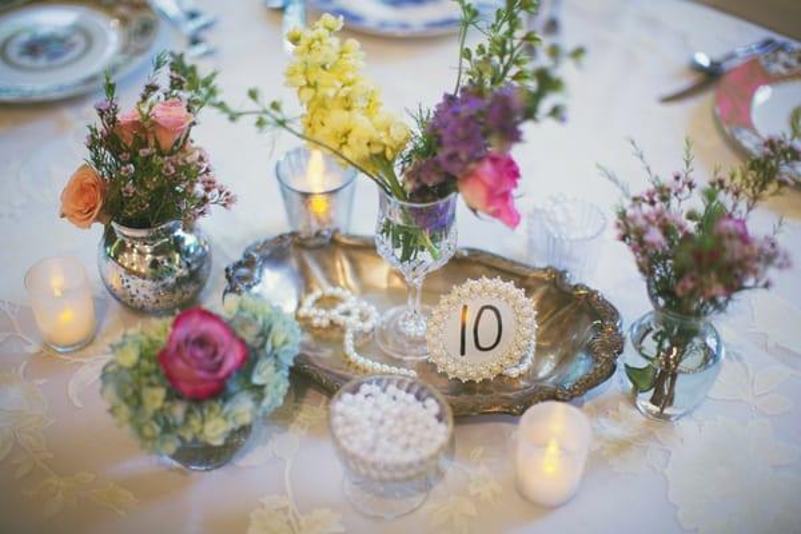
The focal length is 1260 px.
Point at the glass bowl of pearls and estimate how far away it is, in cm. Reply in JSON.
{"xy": [390, 442], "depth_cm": 96.2}
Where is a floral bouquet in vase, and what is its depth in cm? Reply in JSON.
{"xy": [696, 271], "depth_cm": 94.2}
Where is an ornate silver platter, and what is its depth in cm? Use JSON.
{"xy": [373, 279], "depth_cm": 119.4}
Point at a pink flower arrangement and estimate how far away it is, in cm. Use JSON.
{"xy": [147, 159], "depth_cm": 106.1}
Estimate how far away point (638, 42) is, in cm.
149.1
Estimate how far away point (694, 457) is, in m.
1.035
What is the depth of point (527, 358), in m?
1.098
